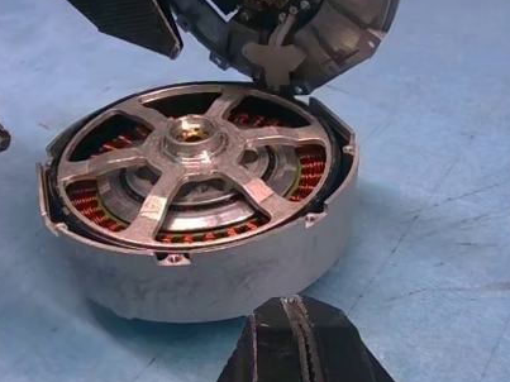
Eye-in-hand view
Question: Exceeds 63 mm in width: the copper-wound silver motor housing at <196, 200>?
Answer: Yes.

